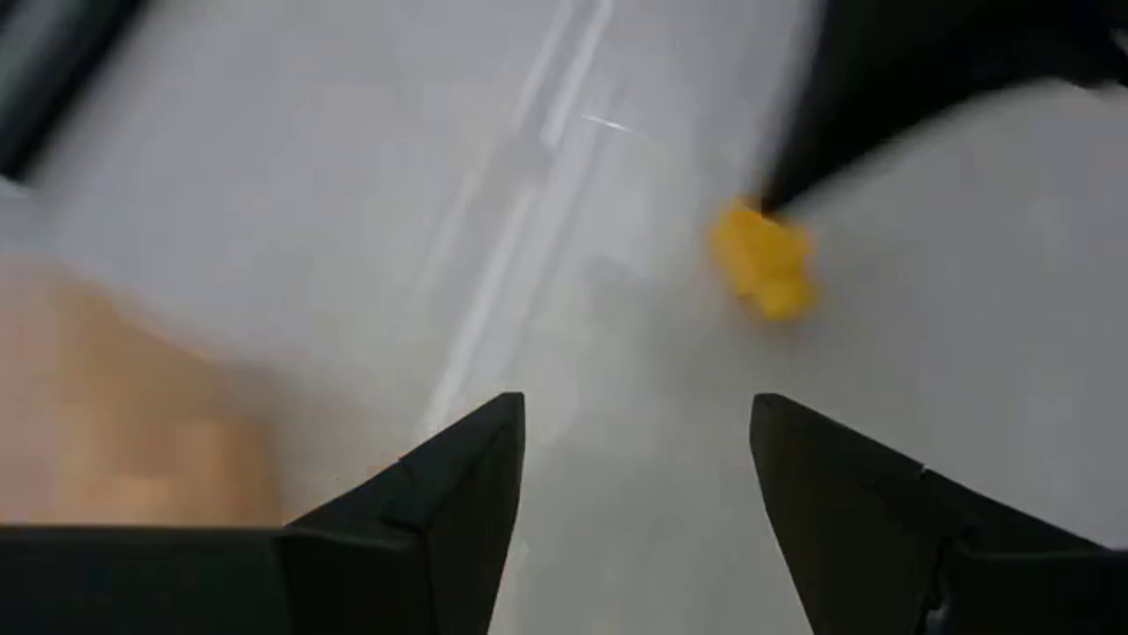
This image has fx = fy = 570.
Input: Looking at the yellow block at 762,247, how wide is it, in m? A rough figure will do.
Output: 0.06
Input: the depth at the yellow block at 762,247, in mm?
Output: 286
